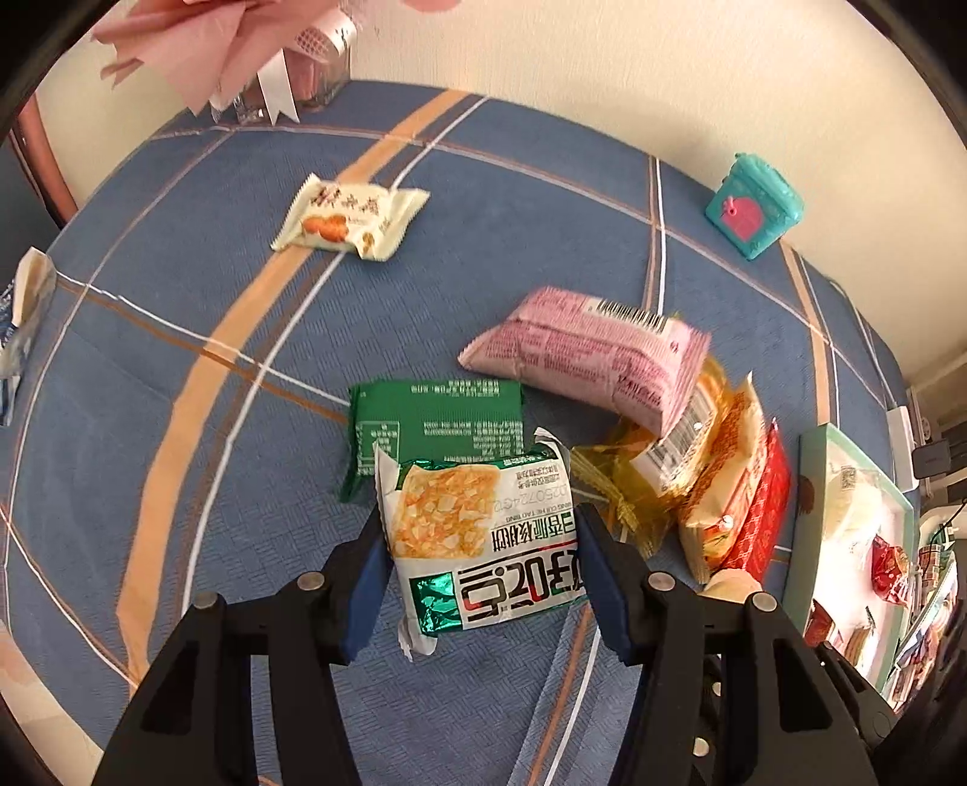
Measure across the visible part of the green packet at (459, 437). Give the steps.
Actual span ≈ 7.1 cm
Opposite edges: (349, 441), (522, 435)
Span in the image = sqrt((522 - 349)^2 + (441 - 435)^2) = 173 px
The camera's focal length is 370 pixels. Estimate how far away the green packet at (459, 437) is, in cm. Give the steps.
Distance from the camera = focal length * actual span / span in the image = 370 * 7.1 / 173 = 15.2 cm
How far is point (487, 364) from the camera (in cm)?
17.6
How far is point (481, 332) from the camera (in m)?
0.19
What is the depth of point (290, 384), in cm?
16.7
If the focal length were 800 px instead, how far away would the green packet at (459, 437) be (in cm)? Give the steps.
Distance from the camera = focal length * actual span / span in the image = 800 * 7.1 / 173 = 32.8 cm
